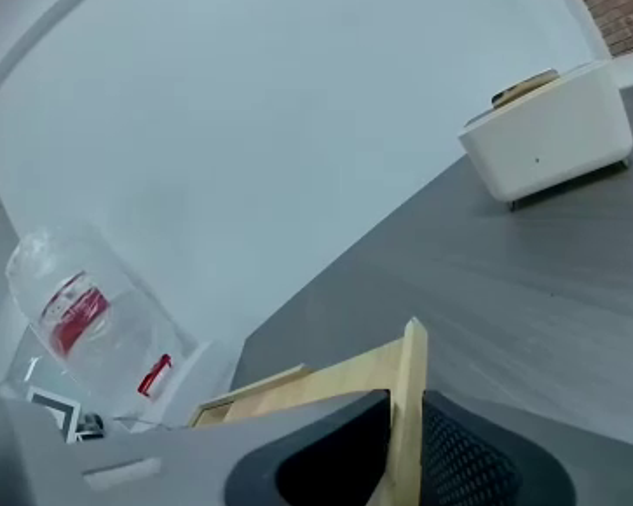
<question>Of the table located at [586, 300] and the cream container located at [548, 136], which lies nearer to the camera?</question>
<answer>The table</answer>
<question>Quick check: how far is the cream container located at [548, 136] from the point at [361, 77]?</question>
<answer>712mm</answer>
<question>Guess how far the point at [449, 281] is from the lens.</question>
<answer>280mm</answer>
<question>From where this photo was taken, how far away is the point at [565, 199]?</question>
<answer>216mm</answer>
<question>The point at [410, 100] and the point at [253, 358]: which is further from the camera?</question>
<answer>The point at [410, 100]</answer>
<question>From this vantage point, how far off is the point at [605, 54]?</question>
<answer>627mm</answer>
